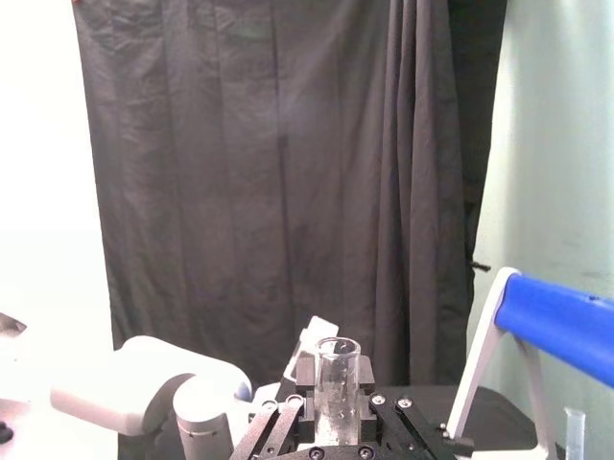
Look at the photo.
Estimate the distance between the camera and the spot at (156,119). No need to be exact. Around 123 cm
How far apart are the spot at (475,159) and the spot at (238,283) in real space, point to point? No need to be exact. Around 83 cm
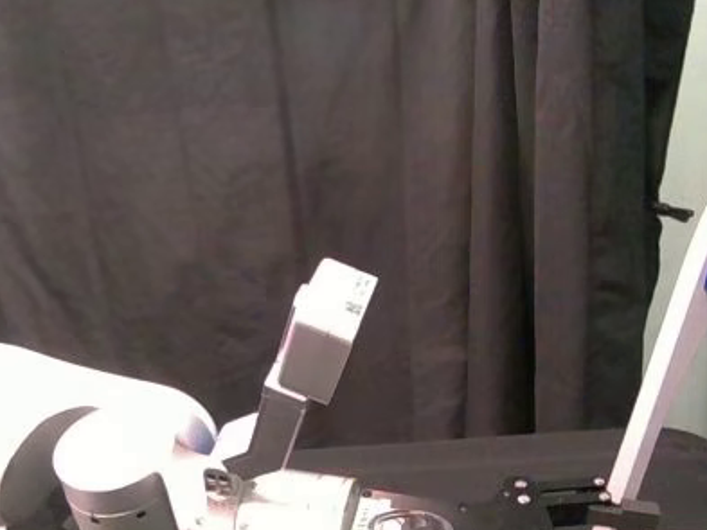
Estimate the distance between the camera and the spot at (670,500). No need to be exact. Around 58 cm
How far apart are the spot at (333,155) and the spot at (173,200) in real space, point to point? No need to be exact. Around 28 cm
